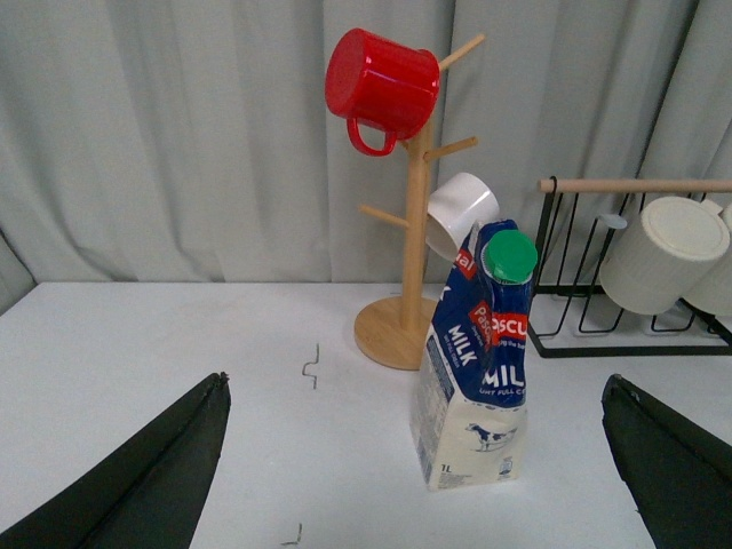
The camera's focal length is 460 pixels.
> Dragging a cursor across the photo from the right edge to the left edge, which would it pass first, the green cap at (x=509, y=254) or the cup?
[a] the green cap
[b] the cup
[a]
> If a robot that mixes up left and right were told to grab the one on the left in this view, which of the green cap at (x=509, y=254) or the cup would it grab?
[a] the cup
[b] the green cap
[b]
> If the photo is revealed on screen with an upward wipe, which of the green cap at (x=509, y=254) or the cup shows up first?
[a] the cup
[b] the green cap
[b]
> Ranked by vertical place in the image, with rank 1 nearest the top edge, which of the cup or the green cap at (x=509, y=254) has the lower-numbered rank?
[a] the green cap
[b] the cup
[b]
